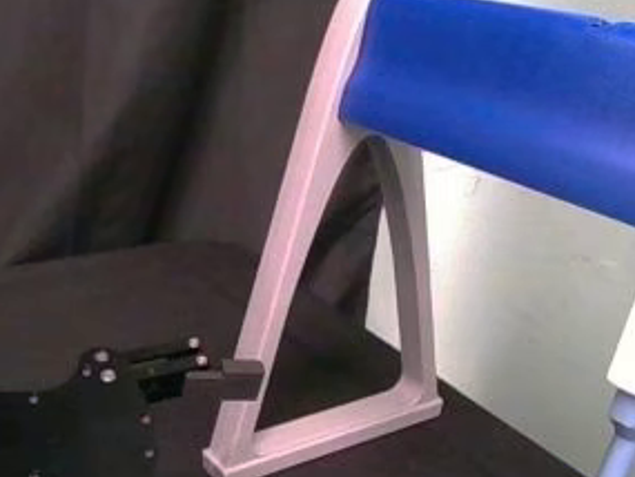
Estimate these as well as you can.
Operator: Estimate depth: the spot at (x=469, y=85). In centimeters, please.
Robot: 38.5cm
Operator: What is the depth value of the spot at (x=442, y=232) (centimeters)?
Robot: 104.2cm
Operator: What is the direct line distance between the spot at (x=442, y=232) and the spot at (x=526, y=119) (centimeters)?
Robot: 68.6cm
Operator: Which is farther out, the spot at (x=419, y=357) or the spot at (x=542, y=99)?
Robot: the spot at (x=419, y=357)
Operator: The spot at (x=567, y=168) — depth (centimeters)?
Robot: 34.4cm
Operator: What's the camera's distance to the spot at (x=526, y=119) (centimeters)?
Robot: 36.1cm
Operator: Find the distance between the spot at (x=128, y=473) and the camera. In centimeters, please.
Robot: 31.2cm
